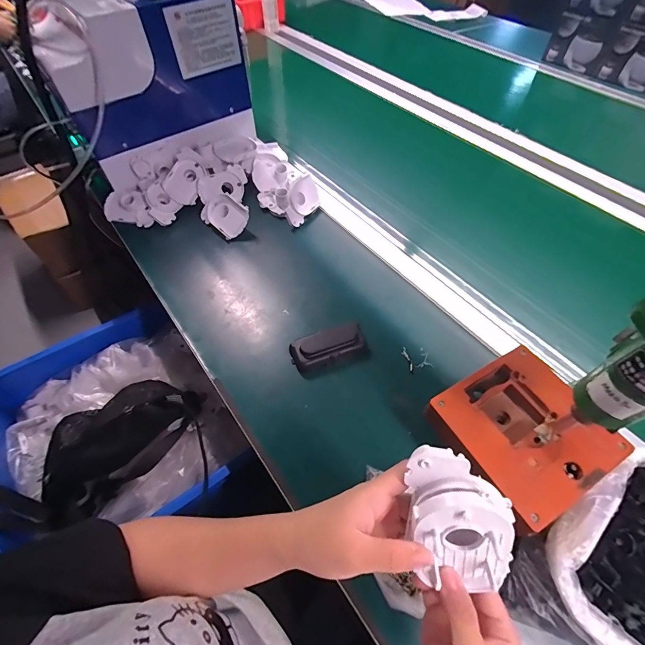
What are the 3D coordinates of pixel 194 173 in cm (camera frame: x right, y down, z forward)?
(-24.1, -27.9, 66.3)

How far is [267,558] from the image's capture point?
0.261 m

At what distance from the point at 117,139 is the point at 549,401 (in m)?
0.746

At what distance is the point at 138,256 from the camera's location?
2.106ft

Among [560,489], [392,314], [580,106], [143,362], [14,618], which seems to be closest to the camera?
[14,618]

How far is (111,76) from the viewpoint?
1.758ft

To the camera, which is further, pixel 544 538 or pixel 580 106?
pixel 580 106

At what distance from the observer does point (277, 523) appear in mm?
281

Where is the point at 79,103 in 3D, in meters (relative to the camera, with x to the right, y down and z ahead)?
(-0.367, -0.330, 0.534)

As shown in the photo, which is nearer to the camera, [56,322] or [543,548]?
[543,548]

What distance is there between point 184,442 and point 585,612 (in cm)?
56.1

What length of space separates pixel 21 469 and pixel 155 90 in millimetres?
679

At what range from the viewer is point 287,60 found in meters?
1.252

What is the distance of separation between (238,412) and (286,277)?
234 millimetres

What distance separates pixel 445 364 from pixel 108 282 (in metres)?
1.274

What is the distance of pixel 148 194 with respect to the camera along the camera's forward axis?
64.3 cm

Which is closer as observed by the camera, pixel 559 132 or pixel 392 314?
pixel 392 314

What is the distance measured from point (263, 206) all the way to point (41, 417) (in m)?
0.583

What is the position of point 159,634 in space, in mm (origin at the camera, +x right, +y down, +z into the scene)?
(-109, 207, 235)

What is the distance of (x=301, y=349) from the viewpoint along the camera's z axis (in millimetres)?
489

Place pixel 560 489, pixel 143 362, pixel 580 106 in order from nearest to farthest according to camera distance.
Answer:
pixel 560 489 → pixel 143 362 → pixel 580 106

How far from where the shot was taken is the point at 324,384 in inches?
19.33

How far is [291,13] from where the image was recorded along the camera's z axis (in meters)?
1.530
